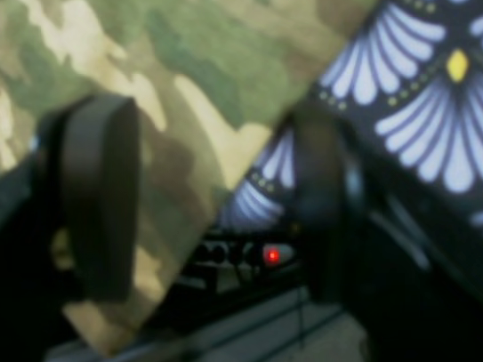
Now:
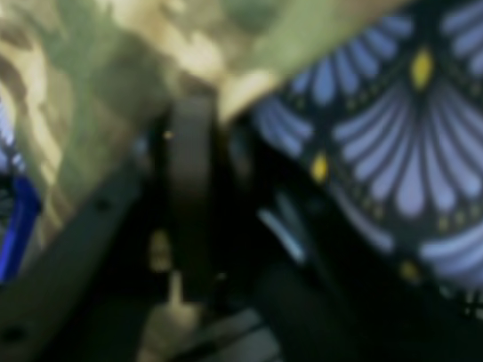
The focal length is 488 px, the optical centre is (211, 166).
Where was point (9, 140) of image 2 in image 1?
out of view
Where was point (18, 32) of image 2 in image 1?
out of view
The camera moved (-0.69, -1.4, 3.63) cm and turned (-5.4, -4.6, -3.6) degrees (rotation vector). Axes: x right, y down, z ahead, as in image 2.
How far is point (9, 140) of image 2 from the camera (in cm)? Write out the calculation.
Match in image 1: out of view, so can't triangulate
Depth: about 19.6 cm
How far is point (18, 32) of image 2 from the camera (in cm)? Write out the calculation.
Match in image 1: out of view, so can't triangulate
Depth: about 17.5 cm
